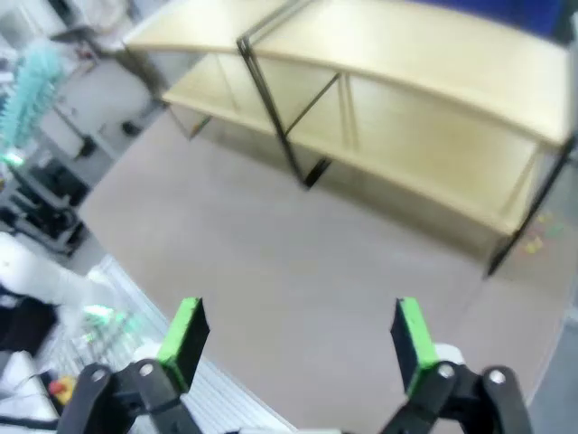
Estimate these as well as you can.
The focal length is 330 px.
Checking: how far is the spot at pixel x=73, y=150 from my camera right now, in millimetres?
The depth is 2336 mm.
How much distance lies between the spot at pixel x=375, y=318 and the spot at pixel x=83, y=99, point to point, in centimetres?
Somewhere around 366.2 cm.
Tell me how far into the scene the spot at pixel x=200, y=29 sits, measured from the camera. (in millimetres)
Roughly 495 mm from the viewpoint.
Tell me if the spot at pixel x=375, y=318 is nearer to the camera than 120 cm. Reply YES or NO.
YES
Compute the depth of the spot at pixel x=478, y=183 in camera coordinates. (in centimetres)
Somewhere near 41.0 cm.
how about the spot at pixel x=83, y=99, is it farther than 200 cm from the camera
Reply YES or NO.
YES
